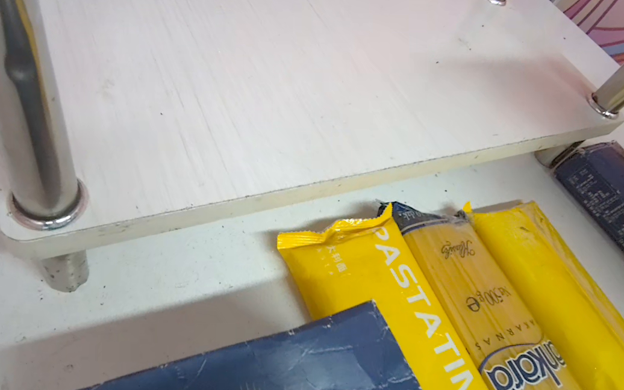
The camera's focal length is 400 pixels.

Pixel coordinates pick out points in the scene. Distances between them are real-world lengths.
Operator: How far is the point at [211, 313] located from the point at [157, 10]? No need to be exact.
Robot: 19 centimeters
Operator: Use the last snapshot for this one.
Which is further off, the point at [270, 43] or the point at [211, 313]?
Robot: The point at [270, 43]
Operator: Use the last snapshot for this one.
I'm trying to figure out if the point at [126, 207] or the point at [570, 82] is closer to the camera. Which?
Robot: The point at [126, 207]
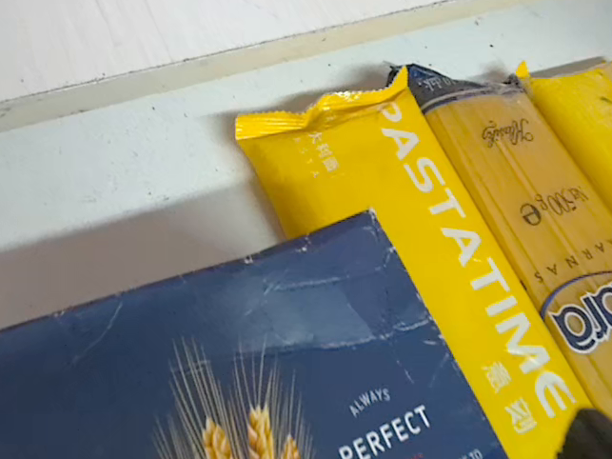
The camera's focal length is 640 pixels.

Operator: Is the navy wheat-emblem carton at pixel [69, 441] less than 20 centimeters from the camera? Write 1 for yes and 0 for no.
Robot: 1
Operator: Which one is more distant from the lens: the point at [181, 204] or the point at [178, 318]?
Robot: The point at [181, 204]
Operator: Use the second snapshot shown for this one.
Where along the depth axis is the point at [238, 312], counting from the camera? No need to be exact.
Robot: 18 centimeters
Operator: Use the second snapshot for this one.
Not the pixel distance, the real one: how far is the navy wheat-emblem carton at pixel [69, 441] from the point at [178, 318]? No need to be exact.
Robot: 4 centimeters
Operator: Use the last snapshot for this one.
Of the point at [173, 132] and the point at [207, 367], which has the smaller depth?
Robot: The point at [207, 367]
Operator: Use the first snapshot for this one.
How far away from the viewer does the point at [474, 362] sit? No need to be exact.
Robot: 25 centimeters
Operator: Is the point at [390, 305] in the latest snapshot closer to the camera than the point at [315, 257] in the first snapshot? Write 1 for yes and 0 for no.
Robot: 1
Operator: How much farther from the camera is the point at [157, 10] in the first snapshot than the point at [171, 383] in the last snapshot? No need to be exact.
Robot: 10 centimeters
